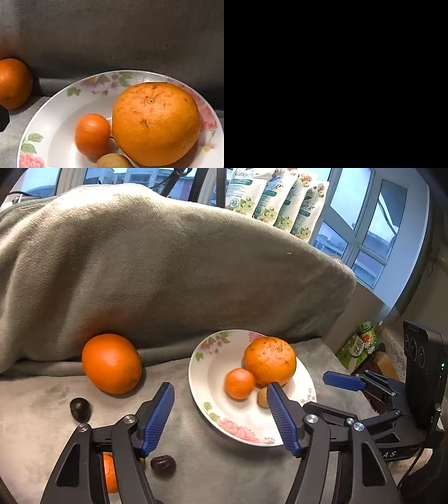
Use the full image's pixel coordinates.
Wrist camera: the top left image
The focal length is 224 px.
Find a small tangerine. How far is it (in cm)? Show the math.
Location: (93, 135)
Endpoints: (92, 113), (92, 160)
Apparent span = 160 − 113 = 47 px
True span ≈ 4.2 cm
Depth = focal length × true span ÷ apparent span = 224 × 4.2 ÷ 47 = 20.0 cm
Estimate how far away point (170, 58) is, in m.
0.210
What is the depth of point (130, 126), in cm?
16.1
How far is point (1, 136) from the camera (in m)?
0.240
